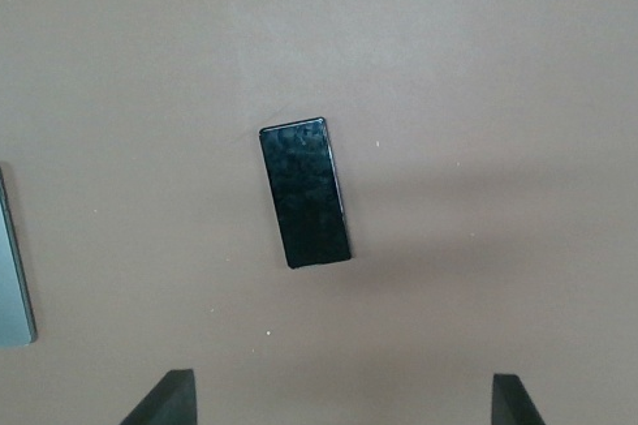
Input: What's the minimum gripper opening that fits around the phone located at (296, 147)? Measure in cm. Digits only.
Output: 7
